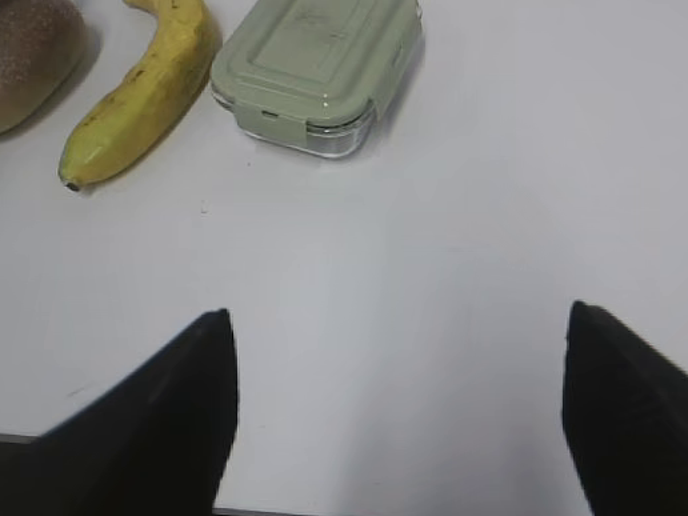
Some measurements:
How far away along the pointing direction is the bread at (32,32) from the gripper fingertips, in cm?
Around 32.5 cm
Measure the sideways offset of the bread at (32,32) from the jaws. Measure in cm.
Left: 22.1 cm
